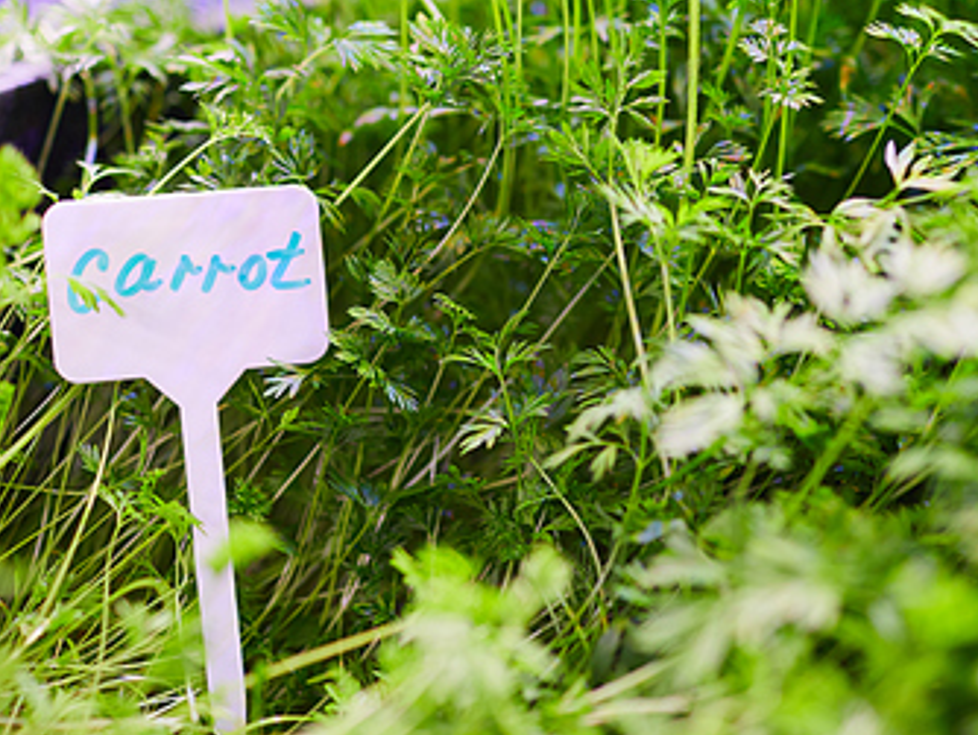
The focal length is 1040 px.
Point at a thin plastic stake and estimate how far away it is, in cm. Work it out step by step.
Location: (203, 560)
Endpoints: (200, 402), (229, 730)
Size in the image = √((229 - 200)² + (730 - 402)²) = 329 px
Actual size ≈ 8.1 cm
Distance = focal length × actual size / size in the image = 1040 × 8.1 / 329 = 25.6 cm
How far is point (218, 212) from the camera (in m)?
0.255
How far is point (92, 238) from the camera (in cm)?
25.2
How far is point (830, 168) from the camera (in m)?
0.326
